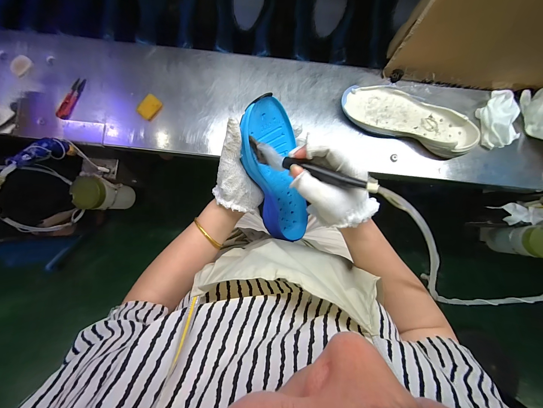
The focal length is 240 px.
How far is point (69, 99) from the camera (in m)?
0.533
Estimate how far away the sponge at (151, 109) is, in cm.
53.0
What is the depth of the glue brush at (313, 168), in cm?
28.1
